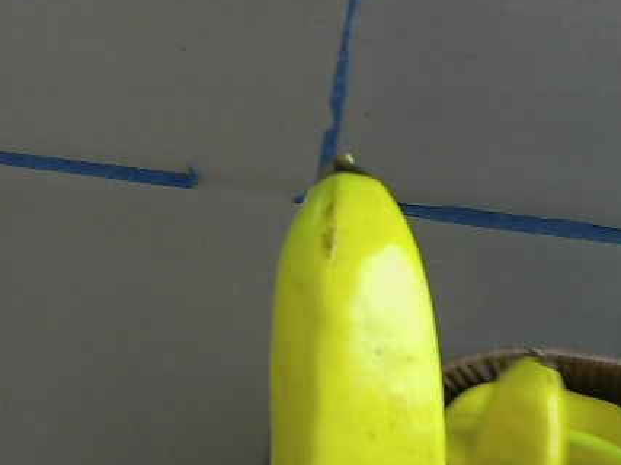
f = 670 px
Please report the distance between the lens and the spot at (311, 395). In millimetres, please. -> It's roughly 122 mm from the lens.
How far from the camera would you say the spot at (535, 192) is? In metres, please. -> I'd estimate 0.402 m.
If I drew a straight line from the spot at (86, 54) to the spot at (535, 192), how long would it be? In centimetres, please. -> 33.3 cm
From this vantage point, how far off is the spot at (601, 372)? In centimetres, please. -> Its depth is about 33.6 cm.
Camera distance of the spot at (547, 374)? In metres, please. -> Maybe 0.297 m.
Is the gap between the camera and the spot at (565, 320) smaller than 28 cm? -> No
